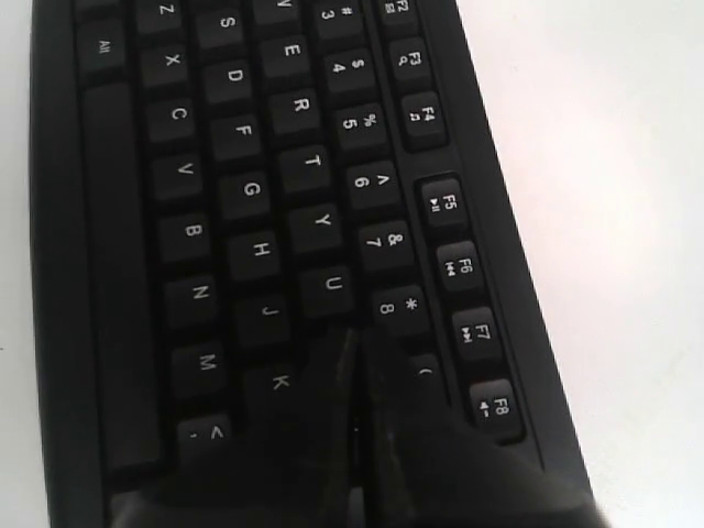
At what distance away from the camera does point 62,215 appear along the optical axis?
0.17 m

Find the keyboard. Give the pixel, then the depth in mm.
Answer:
[220, 197], 160 mm

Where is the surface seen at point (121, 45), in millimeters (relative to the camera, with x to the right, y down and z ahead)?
(-73, -62, 174)

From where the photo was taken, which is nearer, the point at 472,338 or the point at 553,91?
the point at 472,338

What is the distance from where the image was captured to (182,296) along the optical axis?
6.03 inches

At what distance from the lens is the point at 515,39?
7.34 inches

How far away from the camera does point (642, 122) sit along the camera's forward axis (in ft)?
0.58

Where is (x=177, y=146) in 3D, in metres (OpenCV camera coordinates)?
(-0.053, -0.029, 0.166)

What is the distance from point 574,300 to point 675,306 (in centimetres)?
3.0

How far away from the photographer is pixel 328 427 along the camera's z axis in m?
0.07

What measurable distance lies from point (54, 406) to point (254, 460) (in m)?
0.11

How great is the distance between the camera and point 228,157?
0.16 metres

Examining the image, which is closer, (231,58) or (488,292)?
(488,292)

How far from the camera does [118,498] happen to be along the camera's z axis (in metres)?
0.14

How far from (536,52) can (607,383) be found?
109 mm

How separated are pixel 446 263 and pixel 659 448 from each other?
80mm

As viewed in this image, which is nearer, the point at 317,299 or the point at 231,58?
the point at 317,299

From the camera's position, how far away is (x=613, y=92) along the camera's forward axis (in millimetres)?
180
